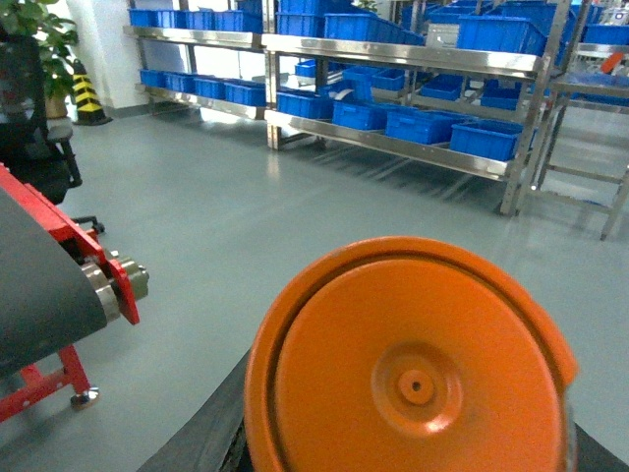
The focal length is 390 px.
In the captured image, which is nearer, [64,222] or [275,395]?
[275,395]

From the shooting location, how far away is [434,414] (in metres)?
0.07

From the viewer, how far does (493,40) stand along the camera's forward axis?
2.03 metres

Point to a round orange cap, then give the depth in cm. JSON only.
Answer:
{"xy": [413, 378], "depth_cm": 6.7}

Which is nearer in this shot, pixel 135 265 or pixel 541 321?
pixel 541 321

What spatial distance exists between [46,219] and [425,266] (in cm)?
70.6

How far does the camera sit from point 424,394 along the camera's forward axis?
0.218ft

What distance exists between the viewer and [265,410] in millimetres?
65

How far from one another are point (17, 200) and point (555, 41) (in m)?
2.33

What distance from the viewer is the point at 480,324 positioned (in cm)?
6.6

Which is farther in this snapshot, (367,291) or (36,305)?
(36,305)

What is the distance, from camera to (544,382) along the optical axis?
6.4cm

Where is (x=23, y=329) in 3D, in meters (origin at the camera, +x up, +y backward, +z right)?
(-0.095, -0.436, -0.331)

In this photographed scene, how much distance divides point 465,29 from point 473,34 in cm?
5.5

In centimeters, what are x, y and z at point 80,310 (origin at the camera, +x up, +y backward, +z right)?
(-8.1, -48.0, -29.5)

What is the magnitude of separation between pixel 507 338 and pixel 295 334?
35 mm

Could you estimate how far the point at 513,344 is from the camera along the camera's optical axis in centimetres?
6.6

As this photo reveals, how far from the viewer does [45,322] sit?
45.3 centimetres
